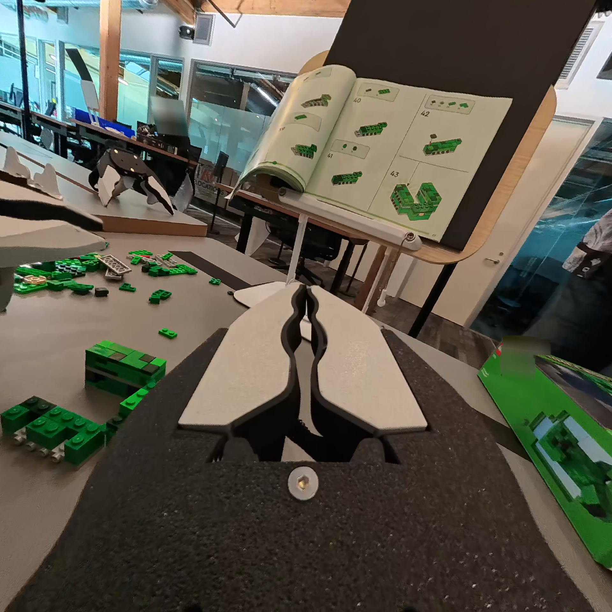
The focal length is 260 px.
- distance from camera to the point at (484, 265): 315.7 cm
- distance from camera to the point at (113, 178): 53.4 cm
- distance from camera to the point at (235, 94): 442.0 cm
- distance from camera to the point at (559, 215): 287.0 cm
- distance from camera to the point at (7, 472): 12.9 cm
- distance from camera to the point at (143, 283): 34.7 cm
